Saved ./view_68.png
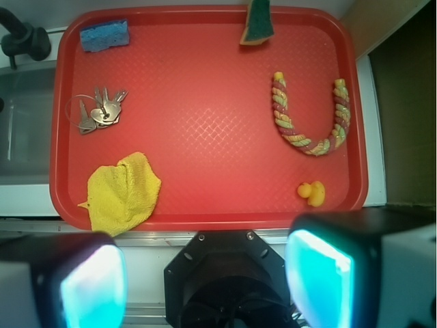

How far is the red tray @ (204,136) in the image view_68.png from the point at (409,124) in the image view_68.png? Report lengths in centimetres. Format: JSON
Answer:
{"value_cm": 25.3}
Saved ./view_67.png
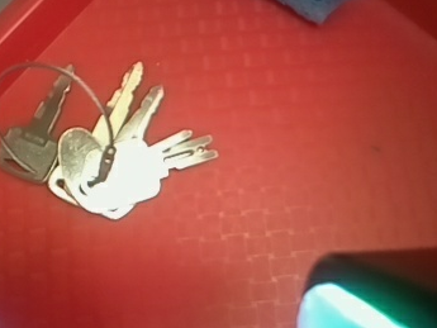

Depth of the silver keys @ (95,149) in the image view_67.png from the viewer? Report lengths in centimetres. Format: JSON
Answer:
{"value_cm": 14.8}
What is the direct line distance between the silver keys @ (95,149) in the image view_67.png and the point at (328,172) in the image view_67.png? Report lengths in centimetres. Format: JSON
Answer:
{"value_cm": 8.7}
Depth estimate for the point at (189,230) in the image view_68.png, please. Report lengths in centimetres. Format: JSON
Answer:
{"value_cm": 27.3}
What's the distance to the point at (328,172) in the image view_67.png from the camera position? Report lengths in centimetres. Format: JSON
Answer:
{"value_cm": 16.4}
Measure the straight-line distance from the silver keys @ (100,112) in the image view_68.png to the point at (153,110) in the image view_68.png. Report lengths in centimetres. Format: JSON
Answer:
{"value_cm": 6.8}
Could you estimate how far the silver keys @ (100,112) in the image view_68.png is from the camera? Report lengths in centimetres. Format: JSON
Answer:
{"value_cm": 28.5}
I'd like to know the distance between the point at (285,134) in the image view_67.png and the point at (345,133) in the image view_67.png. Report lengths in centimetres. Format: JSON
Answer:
{"value_cm": 2.3}
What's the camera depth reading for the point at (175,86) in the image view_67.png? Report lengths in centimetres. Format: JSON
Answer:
{"value_cm": 16.3}
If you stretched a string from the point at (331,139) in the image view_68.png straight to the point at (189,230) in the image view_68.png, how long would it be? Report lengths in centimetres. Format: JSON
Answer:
{"value_cm": 21.5}
